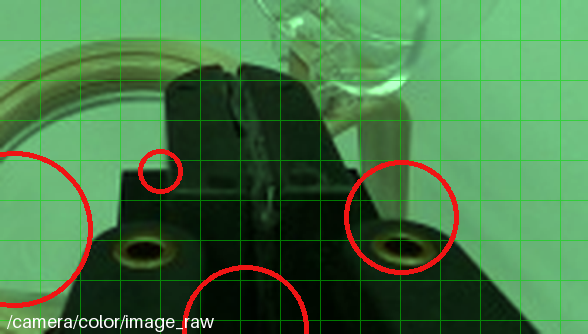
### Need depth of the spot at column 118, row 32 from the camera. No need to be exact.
30 cm.

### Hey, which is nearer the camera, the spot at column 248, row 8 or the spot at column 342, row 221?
The spot at column 342, row 221.

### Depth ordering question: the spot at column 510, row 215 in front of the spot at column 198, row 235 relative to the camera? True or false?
False.

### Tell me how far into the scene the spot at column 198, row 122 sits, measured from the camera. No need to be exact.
9 cm.

